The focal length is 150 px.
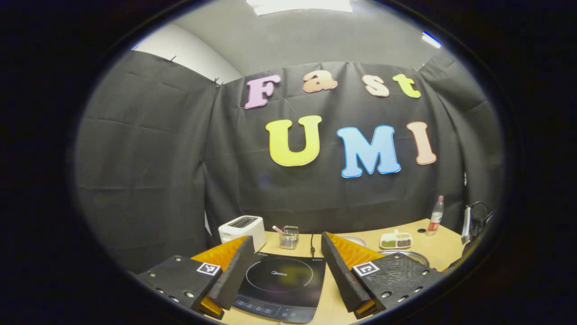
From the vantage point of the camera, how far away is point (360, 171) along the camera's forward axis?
749 millimetres

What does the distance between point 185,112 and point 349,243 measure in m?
1.26

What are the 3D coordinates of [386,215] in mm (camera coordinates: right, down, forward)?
(581, 334, 660)

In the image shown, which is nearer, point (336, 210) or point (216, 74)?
point (336, 210)

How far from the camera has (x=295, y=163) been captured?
83.8 centimetres

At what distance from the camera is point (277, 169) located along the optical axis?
2.822ft

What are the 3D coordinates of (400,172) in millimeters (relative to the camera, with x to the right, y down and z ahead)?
(673, 50, 673)

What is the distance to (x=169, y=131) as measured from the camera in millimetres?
722

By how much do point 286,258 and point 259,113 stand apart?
0.98 m

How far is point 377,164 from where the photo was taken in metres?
0.73

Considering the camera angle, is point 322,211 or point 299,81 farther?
point 299,81

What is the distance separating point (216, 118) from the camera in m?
1.01

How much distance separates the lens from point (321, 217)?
0.77 metres

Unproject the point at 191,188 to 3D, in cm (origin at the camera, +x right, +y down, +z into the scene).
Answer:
(-66.3, 17.7, 81.8)

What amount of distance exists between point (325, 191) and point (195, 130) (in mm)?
1061

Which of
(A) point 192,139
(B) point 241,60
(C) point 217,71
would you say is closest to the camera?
(A) point 192,139

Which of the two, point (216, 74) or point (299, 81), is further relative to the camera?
point (216, 74)

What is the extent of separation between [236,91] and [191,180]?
914 millimetres

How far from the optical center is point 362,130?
0.77 m

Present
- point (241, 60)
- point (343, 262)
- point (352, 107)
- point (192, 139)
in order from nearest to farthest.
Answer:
point (343, 262) → point (352, 107) → point (192, 139) → point (241, 60)

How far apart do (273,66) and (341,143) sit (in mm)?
2465

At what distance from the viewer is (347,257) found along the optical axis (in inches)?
3.45

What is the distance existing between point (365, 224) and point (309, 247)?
14.35 inches
